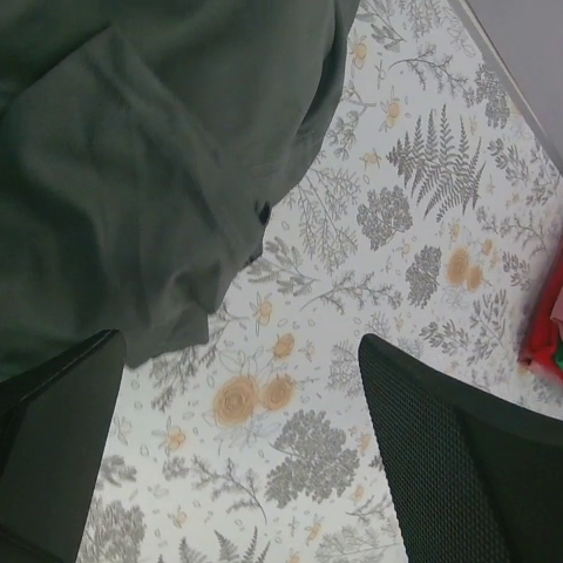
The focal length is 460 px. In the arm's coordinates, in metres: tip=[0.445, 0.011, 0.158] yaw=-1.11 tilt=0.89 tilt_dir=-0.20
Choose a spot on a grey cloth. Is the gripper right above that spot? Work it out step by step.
Grey cloth: pixel (88, 157)
Spot straight below the gripper: (160, 306)
Gap right in the picture ≈ -0.021 m
Gap up in the picture ≈ 0.059 m
Picture right, in the arm's axes = (cos(yaw), sin(yaw)) = (cos(-1.11), sin(-1.11)) = (0.445, -0.896)
Picture up, in the arm's axes = (-sin(yaw), cos(yaw)) = (0.896, 0.445)
Move = gap right × picture right + gap up × picture up = -0.021 × (0.445, -0.896) + 0.059 × (0.896, 0.445) = (0.044, 0.045) m
Target = tip + move = (0.445, 0.011) + (0.044, 0.045) = (0.489, 0.056) m
Distance to move = √(0.044² + 0.045²) = 0.063 m
Lined up (within 0.02 m)? 0.063 ≥ 0.02, so no
